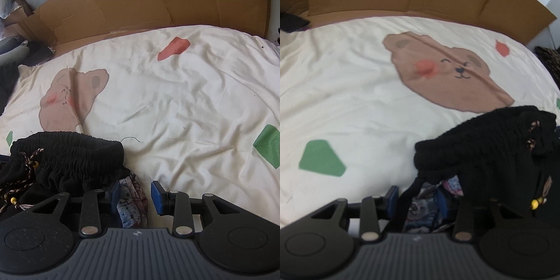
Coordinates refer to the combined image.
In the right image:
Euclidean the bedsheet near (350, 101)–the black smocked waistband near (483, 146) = 16 cm
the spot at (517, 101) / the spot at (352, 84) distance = 27 cm
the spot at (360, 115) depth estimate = 17 cm
